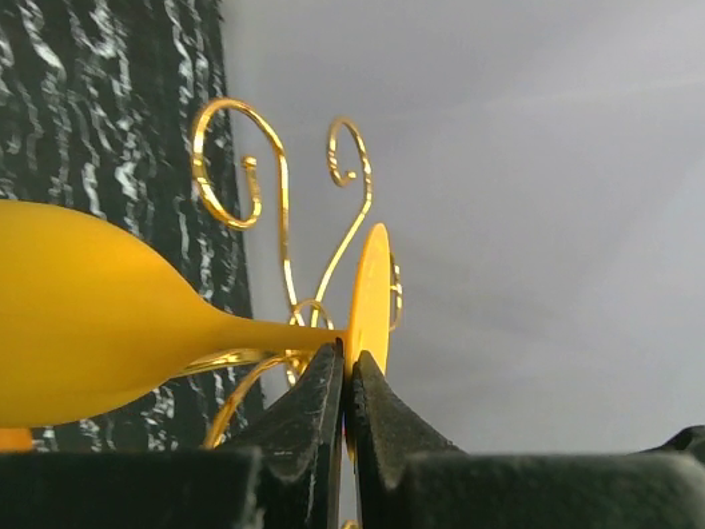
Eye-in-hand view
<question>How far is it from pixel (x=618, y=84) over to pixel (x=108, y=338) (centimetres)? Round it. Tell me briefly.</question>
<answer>Going straight from pixel (x=618, y=84) to pixel (x=108, y=338) covers 69cm.</answer>
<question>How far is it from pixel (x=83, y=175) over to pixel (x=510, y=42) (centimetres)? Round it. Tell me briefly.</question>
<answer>Going straight from pixel (x=83, y=175) to pixel (x=510, y=42) covers 55cm.</answer>
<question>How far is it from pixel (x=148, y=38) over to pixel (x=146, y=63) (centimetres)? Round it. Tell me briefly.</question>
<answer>Going straight from pixel (x=148, y=38) to pixel (x=146, y=63) covers 3cm.</answer>
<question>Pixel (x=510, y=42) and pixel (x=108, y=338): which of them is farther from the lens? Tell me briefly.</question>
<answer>Between pixel (x=510, y=42) and pixel (x=108, y=338), the object deeper in the scene is pixel (x=510, y=42).</answer>
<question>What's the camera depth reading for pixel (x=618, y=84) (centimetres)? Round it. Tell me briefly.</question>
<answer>Pixel (x=618, y=84) has a depth from the camera of 66cm.</answer>
